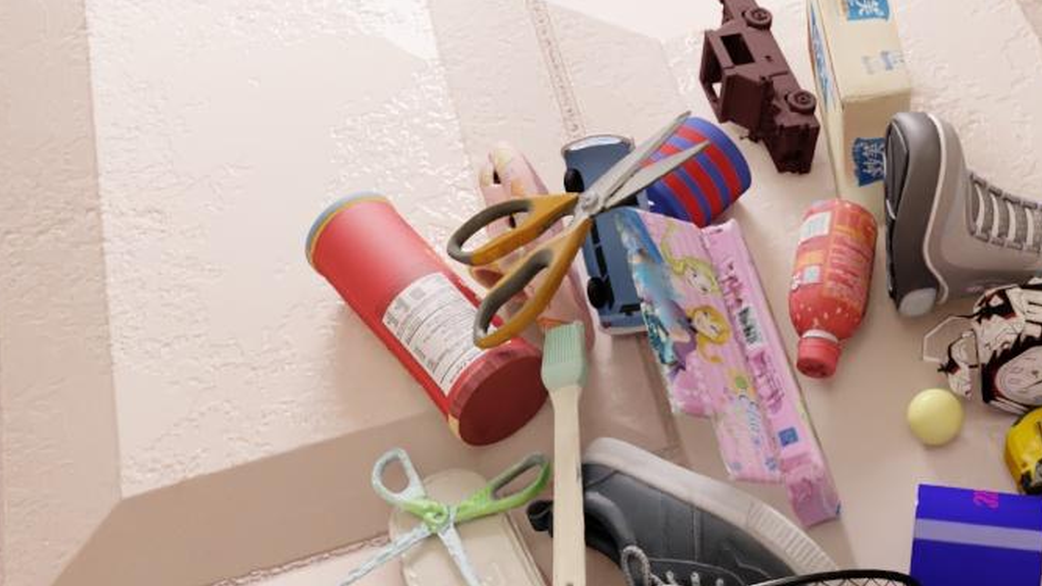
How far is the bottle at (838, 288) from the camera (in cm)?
107.9
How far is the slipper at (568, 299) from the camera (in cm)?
110.5
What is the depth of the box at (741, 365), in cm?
100.7
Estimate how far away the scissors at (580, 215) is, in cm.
101.1
